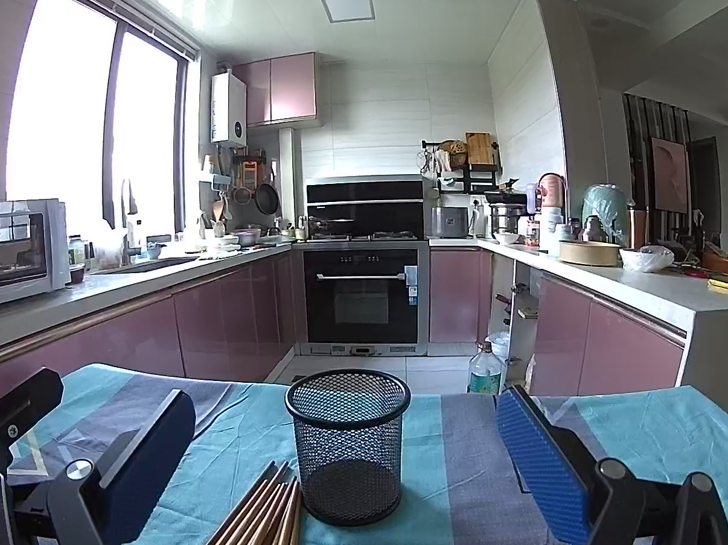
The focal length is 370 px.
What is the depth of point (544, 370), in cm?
117.5
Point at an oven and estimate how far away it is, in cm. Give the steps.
Location: (366, 293)
Edges: (305, 298), (427, 298)
Size in the image = 427 - 305 = 122 px
Physical size: about 79.9 cm
Depth = focal length * physical size / size in the image = 370 * 79.9 / 122 = 242.3 cm
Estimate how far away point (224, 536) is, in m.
0.214
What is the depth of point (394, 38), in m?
2.187
